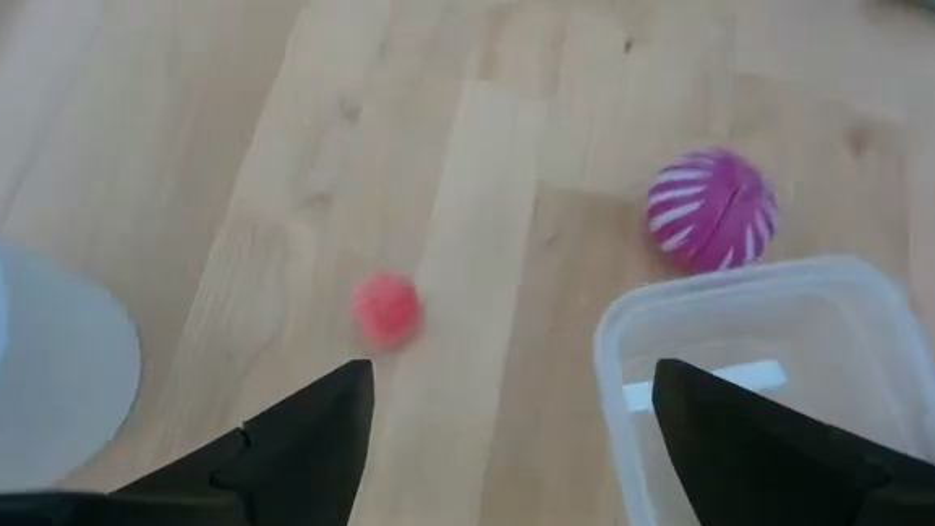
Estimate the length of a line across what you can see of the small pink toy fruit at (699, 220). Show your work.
Physical size ~ 5.0 cm
Edge pixels: (660, 247), (762, 179)
Apparent size = sqrt((762 - 660)**2 + (247 - 179)**2) = 123 px
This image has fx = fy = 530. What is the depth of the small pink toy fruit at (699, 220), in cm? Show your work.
Depth = focal length * physical size / apparent size = 530 * 5.0 / 123 = 21.5 cm
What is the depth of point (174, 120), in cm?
25.4
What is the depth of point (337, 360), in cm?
22.7
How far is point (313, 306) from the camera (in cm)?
23.3
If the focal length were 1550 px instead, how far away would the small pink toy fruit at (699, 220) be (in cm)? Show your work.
Depth = focal length * physical size / apparent size = 1550 * 5.0 / 123 = 63.0 cm
